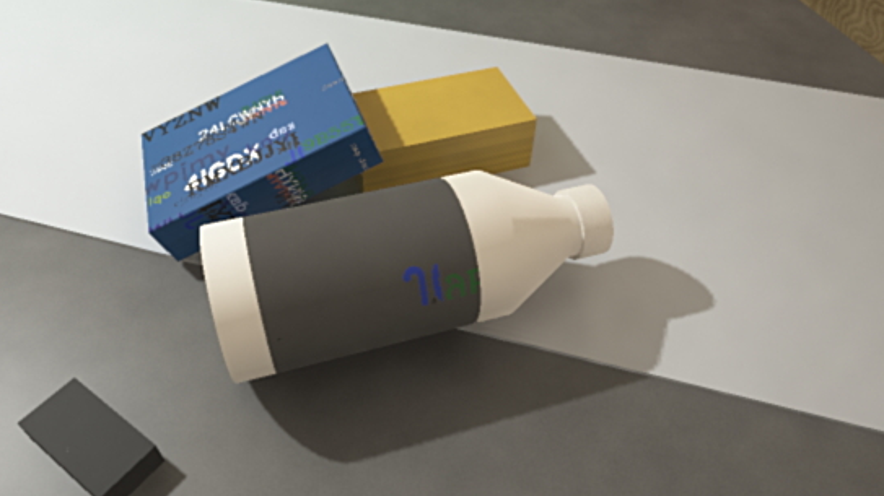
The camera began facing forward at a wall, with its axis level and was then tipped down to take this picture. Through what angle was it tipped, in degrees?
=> 47°.
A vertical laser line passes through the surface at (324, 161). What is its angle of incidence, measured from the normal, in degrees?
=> 90°.
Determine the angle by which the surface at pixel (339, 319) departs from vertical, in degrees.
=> 20°.
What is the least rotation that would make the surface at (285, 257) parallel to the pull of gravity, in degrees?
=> 70°.
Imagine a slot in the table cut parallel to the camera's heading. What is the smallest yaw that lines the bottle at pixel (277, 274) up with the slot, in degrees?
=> 70°.
